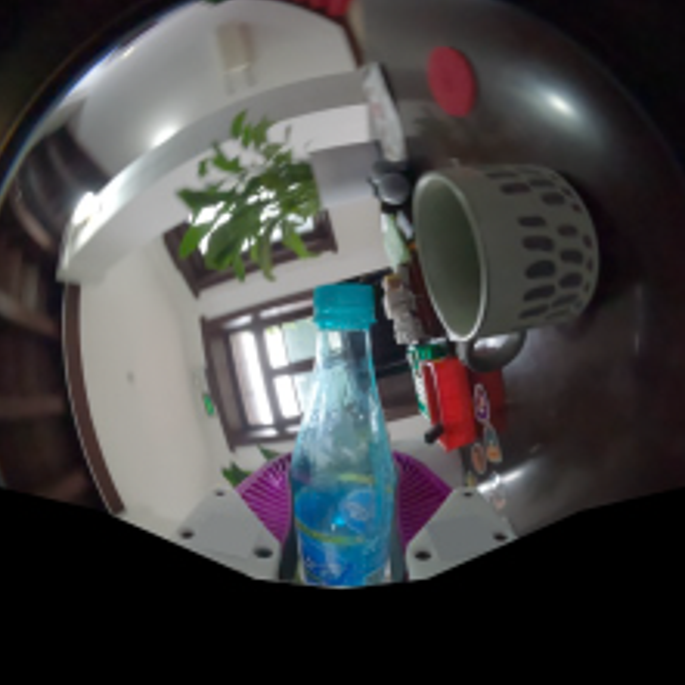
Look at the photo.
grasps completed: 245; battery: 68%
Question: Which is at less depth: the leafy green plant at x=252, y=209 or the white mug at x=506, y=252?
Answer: The white mug

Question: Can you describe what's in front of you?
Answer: A clear bottle is at my gripper, with a dark tabletop holding a mug and assorted small items to one side, and leafy greenery and a window in the room behind.

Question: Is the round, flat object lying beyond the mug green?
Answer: No, it's red.

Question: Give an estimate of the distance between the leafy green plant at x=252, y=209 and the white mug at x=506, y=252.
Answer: 0.61 metres

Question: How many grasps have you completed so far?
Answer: 245 grasps.

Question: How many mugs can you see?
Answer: I can see one mug.

